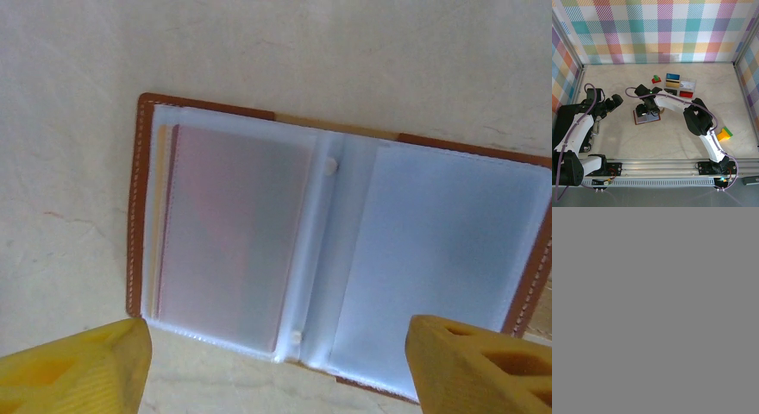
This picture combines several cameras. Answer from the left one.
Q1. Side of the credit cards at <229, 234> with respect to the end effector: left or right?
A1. It's left for the credit cards at <229, 234>.

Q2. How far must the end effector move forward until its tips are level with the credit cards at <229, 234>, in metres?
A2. Estimated 0.054 m.

